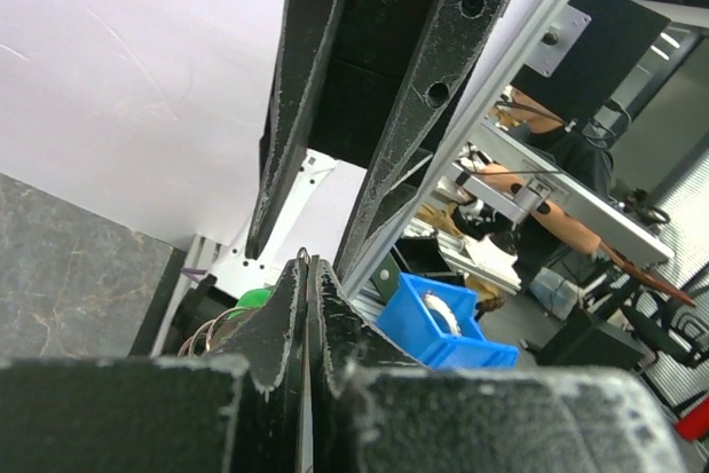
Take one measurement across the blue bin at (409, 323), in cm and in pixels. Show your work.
Physical span ~ 24.3 cm
Edges: (391, 299), (515, 361)
Span in pixels = sqrt((515 - 391)**2 + (361 - 299)**2) = 139 px
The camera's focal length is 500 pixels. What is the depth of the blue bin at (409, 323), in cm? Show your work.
Depth = focal length * physical span / span in pixels = 500 * 24.3 / 139 = 87.4 cm
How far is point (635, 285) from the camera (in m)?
3.324
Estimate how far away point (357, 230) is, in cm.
18.0
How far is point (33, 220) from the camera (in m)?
0.698
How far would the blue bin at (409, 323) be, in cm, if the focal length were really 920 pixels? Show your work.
Depth = focal length * physical span / span in pixels = 920 * 24.3 / 139 = 160.8 cm
